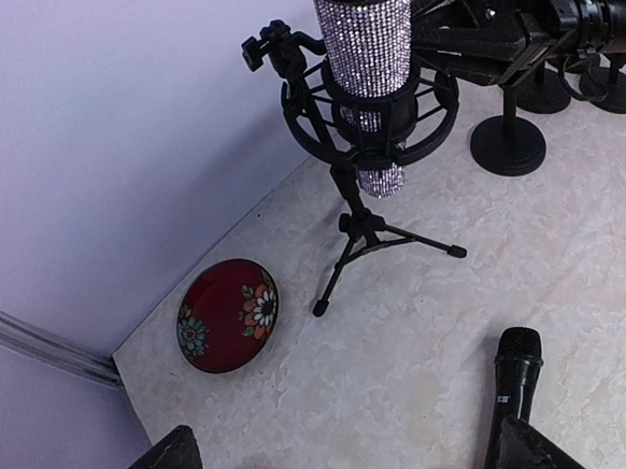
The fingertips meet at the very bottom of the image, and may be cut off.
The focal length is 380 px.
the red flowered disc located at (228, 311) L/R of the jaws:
left
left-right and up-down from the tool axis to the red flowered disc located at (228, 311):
left 15.6 centimetres / down 19.1 centimetres
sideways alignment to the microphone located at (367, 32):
right 0.9 centimetres
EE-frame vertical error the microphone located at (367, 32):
up 11.1 centimetres
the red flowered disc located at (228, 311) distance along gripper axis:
34.8 centimetres
